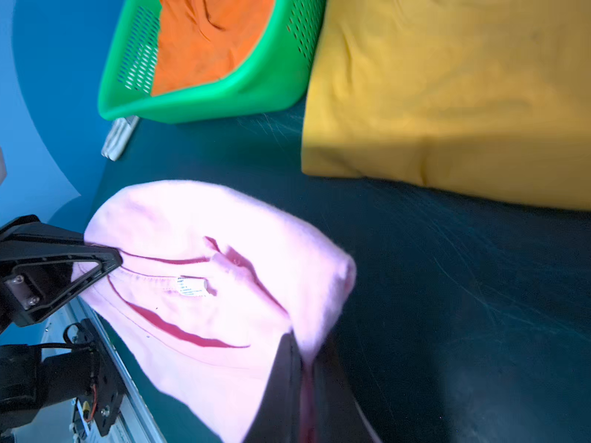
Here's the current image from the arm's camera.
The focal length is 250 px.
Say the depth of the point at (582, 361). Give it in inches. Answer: The camera sees the point at (582, 361) at a depth of 5.3in.
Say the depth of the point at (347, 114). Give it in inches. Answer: The camera sees the point at (347, 114) at a depth of 8.9in.
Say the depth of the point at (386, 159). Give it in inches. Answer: The camera sees the point at (386, 159) at a depth of 7.9in.
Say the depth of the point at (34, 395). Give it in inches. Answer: The camera sees the point at (34, 395) at a depth of 13.5in.
